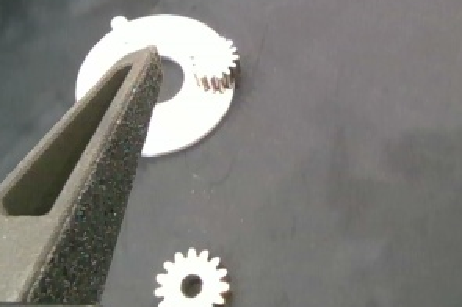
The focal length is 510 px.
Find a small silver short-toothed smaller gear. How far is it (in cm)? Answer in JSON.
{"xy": [194, 287], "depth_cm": 36.8}
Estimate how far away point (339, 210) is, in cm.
40.8
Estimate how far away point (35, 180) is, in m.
0.085
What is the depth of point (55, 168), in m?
0.089
